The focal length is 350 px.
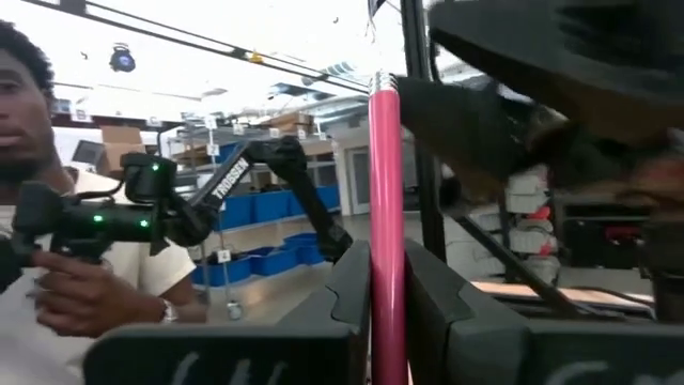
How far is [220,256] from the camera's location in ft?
9.737

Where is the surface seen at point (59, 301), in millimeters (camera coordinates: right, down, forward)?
(-316, 120, 380)

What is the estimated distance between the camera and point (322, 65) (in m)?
3.855

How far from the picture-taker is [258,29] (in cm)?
341.5

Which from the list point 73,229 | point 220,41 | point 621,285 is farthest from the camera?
point 220,41

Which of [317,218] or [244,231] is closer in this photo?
[317,218]

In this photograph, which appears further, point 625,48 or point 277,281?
point 277,281

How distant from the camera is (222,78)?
12.715 ft

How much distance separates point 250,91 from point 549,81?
4.229 meters

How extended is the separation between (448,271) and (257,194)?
3.163 metres

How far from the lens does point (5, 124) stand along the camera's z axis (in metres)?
0.500

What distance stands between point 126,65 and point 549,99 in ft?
13.824

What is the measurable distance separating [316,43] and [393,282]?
4.051 meters

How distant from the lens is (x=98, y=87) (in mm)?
3391

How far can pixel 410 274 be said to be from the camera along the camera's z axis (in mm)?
80

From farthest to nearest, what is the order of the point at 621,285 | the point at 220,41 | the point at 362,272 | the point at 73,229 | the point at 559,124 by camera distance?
the point at 220,41 > the point at 621,285 > the point at 73,229 > the point at 559,124 > the point at 362,272

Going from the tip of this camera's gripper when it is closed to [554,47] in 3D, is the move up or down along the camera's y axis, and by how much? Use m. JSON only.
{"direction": "up", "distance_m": 0.063}

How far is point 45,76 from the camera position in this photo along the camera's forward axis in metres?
0.549

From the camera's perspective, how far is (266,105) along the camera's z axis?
4.078 meters

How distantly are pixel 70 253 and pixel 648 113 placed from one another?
0.504m

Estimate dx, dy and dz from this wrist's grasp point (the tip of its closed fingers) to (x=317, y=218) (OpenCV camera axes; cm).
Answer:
(-6.6, 3.7, 64.9)

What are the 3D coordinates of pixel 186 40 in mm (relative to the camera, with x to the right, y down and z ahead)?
(-1399, -1368, 3058)

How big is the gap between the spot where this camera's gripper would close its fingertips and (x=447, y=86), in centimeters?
9.0

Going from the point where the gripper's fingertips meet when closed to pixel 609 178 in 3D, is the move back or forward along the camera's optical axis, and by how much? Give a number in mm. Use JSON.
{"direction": "forward", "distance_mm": 33}

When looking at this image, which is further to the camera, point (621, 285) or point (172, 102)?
point (172, 102)

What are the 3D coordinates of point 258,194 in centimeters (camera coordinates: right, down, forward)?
(-77.4, 0.6, 314.6)

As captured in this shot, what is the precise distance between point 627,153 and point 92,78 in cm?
426.9
